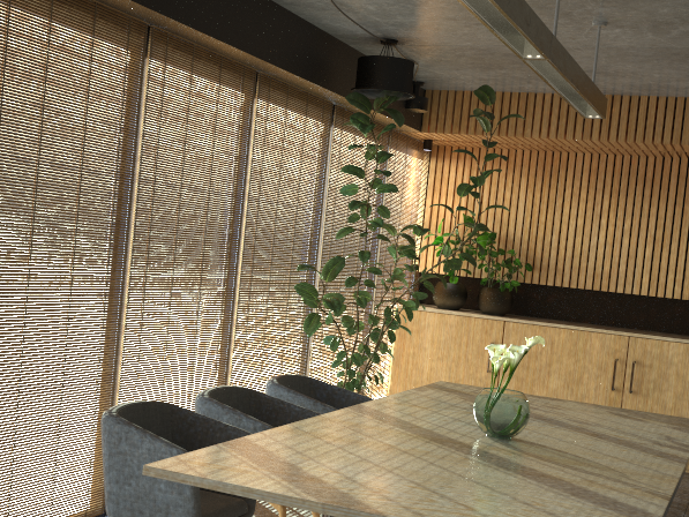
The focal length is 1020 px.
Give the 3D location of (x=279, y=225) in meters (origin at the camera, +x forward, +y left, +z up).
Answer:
(8.20, 0.52, 0.26)

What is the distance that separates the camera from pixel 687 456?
17.6 ft

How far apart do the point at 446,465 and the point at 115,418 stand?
1.59 metres

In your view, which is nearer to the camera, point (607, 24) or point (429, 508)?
point (429, 508)

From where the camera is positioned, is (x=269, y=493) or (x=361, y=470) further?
(x=361, y=470)

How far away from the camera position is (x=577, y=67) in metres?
6.03

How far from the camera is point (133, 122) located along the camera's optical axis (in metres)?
6.18

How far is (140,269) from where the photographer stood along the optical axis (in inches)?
252

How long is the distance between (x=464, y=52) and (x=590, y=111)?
1780mm

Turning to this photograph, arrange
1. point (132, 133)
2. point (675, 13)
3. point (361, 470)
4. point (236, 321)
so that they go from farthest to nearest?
point (236, 321) > point (675, 13) > point (132, 133) > point (361, 470)

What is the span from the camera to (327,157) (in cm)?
893

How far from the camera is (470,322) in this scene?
35.2 ft

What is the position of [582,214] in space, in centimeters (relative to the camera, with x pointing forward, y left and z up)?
(1095, -250, 46)

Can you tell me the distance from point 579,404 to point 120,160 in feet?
11.3

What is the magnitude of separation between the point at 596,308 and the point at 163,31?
20.8 feet

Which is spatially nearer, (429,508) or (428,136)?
(429,508)

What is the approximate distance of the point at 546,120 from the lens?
9979 mm

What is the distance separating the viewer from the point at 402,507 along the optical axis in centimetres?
364

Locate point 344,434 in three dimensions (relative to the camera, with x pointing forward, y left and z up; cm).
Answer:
(495, 0, -85)

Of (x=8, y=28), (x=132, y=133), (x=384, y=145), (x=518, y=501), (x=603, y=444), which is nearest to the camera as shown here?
(x=518, y=501)

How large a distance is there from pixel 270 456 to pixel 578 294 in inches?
293

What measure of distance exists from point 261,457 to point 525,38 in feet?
7.53

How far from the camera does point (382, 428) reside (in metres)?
5.22
